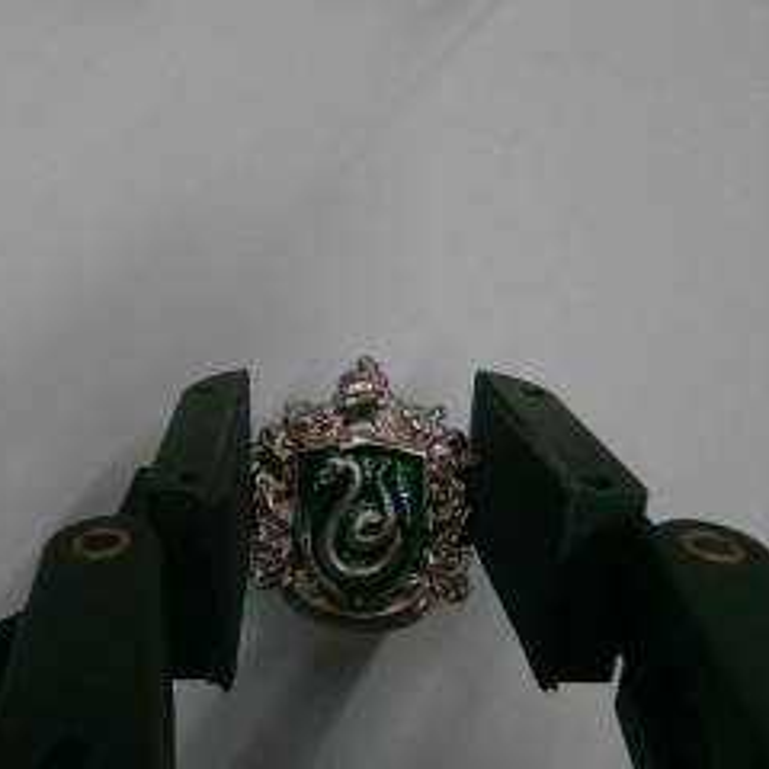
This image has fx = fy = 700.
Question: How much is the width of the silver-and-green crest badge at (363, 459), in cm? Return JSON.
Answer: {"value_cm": 2.8}

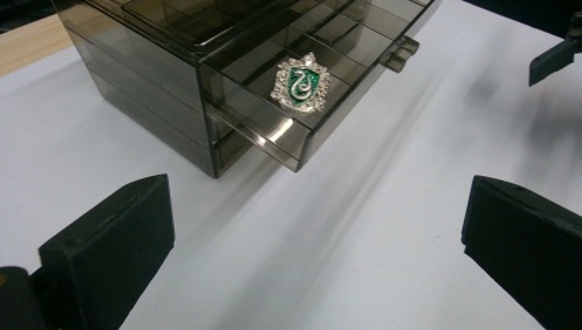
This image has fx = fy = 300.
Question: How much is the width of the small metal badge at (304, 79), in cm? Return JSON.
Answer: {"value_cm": 3.0}

